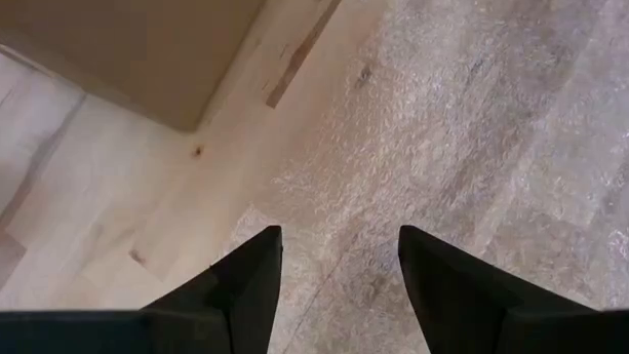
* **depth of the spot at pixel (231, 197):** 25.2 centimetres
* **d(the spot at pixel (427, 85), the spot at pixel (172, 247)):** 22.5 centimetres
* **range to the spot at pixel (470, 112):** 22.9 centimetres
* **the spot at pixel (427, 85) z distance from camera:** 24.0 centimetres
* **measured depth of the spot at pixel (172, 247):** 25.3 centimetres
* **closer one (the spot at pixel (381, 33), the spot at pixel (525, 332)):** The spot at pixel (525, 332)
